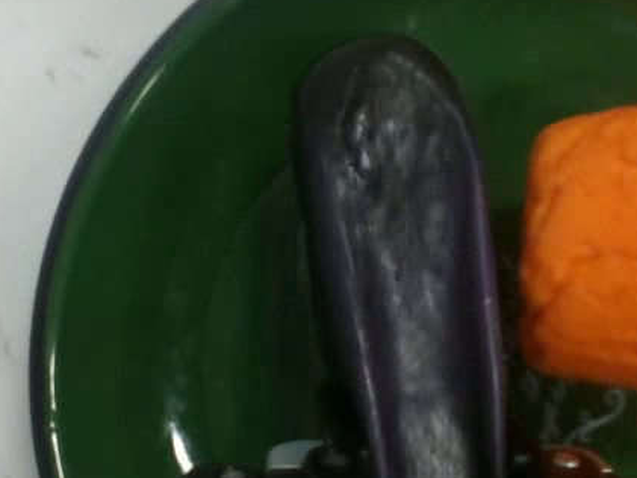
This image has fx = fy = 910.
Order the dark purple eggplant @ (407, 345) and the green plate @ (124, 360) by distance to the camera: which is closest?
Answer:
the dark purple eggplant
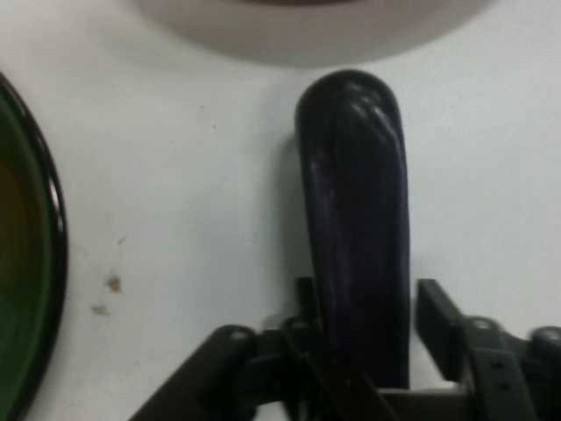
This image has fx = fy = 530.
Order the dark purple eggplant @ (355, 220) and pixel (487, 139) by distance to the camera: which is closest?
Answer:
the dark purple eggplant @ (355, 220)
